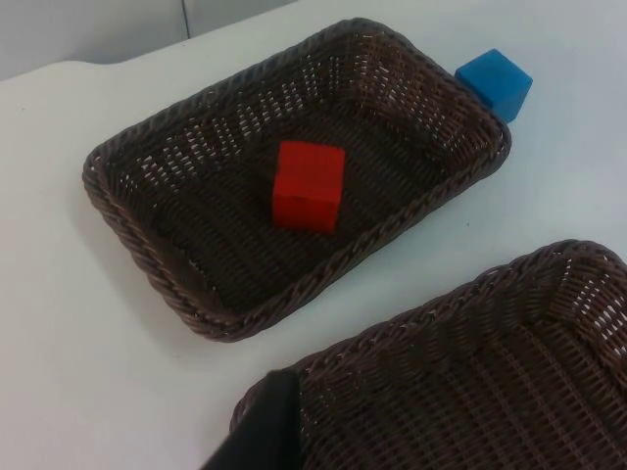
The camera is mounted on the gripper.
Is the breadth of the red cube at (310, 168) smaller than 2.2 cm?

no

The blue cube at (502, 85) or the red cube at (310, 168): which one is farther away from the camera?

I'd go with the blue cube.

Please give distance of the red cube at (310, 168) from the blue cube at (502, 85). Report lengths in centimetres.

20.3 cm

